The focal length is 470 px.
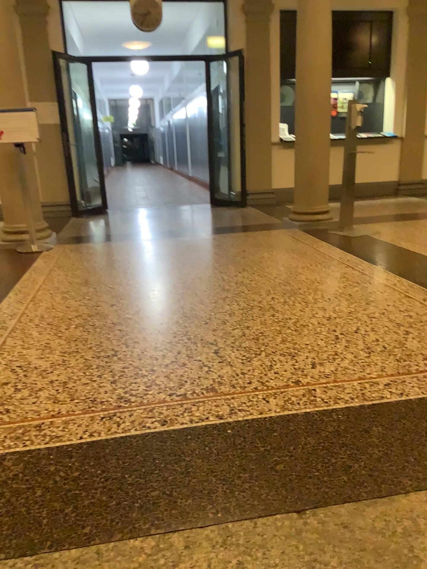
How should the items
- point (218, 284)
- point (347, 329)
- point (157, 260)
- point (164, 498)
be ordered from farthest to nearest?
1. point (157, 260)
2. point (218, 284)
3. point (347, 329)
4. point (164, 498)

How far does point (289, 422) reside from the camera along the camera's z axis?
1.66m

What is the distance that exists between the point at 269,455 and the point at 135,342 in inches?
44.3

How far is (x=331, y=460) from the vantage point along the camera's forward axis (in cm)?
145

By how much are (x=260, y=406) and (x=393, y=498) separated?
596mm

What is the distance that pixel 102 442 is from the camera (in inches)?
62.5

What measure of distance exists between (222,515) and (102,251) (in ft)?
11.9

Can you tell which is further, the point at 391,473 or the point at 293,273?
the point at 293,273

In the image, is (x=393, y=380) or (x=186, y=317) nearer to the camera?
(x=393, y=380)

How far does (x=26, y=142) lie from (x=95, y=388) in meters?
3.42

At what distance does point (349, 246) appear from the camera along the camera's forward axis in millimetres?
4500

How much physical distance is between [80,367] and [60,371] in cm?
9

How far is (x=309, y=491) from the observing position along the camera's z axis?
1324 mm

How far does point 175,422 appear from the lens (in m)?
1.69

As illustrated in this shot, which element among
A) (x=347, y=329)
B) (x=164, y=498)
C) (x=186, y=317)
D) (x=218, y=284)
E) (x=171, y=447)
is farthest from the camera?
(x=218, y=284)

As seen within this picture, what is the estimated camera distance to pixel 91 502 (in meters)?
1.32

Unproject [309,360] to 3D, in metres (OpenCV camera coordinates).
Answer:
(0.44, 0.37, 2.14)

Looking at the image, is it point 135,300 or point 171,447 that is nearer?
point 171,447

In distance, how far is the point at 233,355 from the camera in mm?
2221

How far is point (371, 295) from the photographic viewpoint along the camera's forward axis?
3014mm

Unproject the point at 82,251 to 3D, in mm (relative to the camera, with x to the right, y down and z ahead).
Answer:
(-1281, -267, 4641)

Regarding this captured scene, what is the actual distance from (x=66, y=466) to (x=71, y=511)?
0.20 meters

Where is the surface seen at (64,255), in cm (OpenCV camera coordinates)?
(-141, -22, 450)
